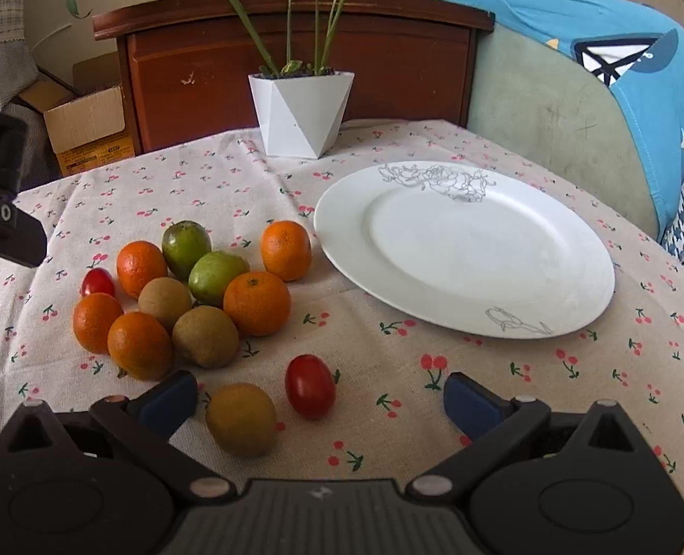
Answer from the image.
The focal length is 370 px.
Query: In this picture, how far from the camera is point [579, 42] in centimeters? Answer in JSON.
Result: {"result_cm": 29.2}
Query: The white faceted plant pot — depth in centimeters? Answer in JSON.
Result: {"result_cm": 32.0}
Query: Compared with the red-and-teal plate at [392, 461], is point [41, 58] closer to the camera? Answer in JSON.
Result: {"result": null}
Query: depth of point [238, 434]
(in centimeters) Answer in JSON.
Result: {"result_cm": 11.5}
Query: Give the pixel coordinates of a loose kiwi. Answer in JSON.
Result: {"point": [241, 419]}
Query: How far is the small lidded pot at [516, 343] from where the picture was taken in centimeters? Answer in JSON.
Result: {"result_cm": null}
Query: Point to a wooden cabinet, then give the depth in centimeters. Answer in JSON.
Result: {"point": [299, 52], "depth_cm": 36.3}
